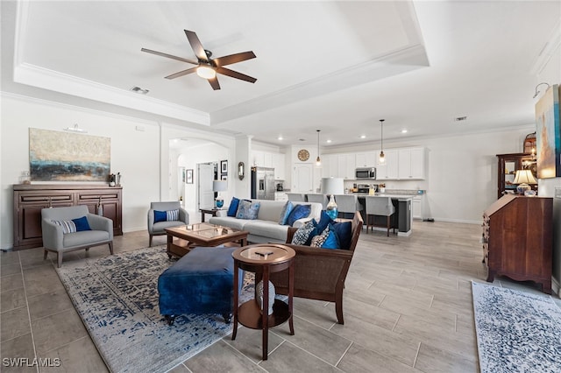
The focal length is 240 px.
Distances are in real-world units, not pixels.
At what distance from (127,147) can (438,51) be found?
20.0 feet

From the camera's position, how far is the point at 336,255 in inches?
78.3

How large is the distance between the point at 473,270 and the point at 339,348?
2.69 m

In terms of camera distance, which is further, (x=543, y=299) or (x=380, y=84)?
(x=380, y=84)

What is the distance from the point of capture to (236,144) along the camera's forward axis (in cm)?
779

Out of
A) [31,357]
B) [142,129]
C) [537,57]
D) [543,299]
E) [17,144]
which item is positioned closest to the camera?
[31,357]

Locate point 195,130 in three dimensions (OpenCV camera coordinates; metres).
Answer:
(-2.33, -1.54, 6.61)

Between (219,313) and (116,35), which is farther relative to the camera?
(116,35)

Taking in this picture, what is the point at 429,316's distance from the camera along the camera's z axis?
2164 millimetres

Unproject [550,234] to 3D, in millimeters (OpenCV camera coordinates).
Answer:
(2988, 530, 2656)

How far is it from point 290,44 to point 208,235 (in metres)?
2.76

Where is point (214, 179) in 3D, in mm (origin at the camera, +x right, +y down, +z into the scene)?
(-2509, -282, 9086)

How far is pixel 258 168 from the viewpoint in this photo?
844 cm

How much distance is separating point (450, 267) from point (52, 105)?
7.33 metres

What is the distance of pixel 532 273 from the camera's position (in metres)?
2.72

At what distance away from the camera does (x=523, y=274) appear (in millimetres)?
2762

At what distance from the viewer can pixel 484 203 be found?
6730mm

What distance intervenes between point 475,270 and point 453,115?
360 centimetres

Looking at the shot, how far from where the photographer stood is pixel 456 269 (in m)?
3.34

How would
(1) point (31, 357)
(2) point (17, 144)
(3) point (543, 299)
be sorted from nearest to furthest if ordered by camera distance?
1. (1) point (31, 357)
2. (3) point (543, 299)
3. (2) point (17, 144)

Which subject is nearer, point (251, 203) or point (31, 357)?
point (31, 357)

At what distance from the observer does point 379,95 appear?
4051mm

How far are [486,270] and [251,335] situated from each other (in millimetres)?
3345
